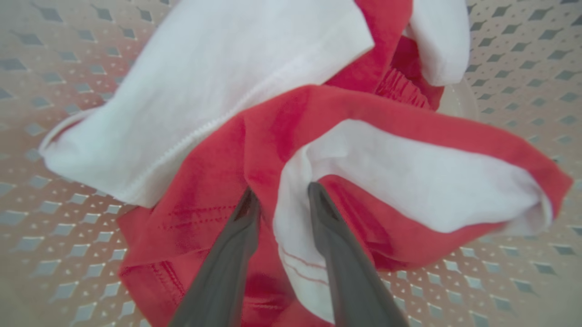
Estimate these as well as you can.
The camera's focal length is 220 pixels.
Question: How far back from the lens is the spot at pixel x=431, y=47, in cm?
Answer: ~12.6 centimetres

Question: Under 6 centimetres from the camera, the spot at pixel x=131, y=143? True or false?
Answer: false

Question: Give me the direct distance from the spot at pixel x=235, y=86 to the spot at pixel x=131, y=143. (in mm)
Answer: ~42 millimetres

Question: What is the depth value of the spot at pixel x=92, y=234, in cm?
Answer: ~10.3 centimetres

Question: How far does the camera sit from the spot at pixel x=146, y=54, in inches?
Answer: ~2.8 inches

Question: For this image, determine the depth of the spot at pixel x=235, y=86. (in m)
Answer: ~0.084 metres

